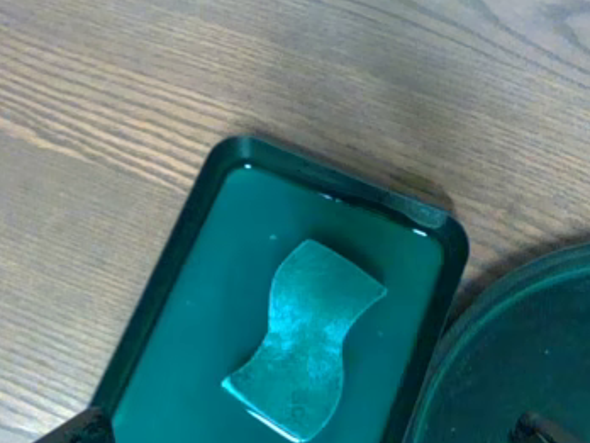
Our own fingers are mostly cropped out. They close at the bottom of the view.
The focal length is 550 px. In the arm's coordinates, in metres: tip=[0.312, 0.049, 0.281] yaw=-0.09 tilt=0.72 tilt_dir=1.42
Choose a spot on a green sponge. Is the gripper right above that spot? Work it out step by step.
Green sponge: pixel (287, 382)
Where the gripper would land: (286, 406)
Gap right in the picture: about 0.000 m
Gap up in the picture: about 0.015 m
Picture right, in the arm's axes = (cos(yaw), sin(yaw)) = (cos(-0.09), sin(-0.09)) = (0.996, -0.090)
Picture up, in the arm's axes = (-sin(yaw), cos(yaw)) = (0.090, 0.996)
Move = gap right * picture right + gap up * picture up = 0.000 * (0.996, -0.090) + 0.015 * (0.090, 0.996) = (0.001, 0.015) m
New position = tip + move = (0.312, 0.049) + (0.001, 0.015) = (0.313, 0.064) m
Length of the move = sqrt(0.001^2 + 0.015^2) = 0.015 m
Lined up (within 0.02 m)? 0.015 < 0.02, so yes
